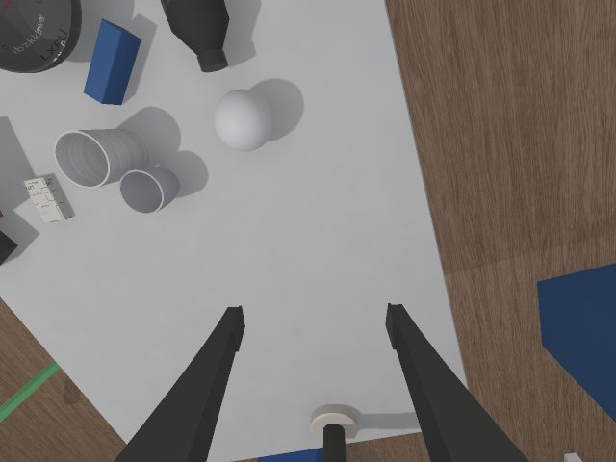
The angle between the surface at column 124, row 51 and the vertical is 0 degrees.
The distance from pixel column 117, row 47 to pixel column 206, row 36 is 10.7 centimeters.
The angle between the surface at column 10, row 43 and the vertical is 45 degrees.
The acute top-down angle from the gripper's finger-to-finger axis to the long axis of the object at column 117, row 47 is 57 degrees.
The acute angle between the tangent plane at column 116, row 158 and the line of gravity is 0 degrees.
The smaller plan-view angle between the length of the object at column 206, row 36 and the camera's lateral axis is 75 degrees.
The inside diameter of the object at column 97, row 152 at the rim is 5.9 centimeters.
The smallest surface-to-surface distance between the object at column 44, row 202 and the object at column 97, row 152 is 9.4 centimeters.
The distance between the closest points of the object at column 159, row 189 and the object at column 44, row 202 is 13.6 centimeters.
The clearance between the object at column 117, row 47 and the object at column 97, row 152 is 2.9 centimeters.
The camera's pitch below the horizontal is 68 degrees.
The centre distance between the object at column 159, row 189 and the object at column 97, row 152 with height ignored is 6.2 centimeters.
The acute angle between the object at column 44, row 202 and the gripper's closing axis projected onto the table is 80 degrees.
